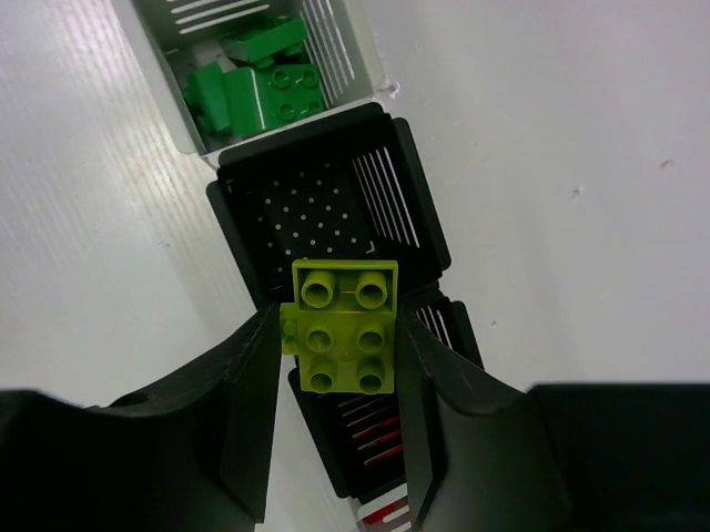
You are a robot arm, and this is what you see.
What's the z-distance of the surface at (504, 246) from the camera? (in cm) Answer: Approximately 30.9 centimetres.
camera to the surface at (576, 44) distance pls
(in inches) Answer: Estimated at 11.8 inches.
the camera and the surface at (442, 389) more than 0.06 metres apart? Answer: yes
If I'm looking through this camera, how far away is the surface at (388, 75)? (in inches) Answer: It's about 10.7 inches away.
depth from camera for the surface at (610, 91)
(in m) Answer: It's roughly 0.312 metres from the lens.
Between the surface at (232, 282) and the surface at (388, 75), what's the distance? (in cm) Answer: Roughly 16.3 centimetres.
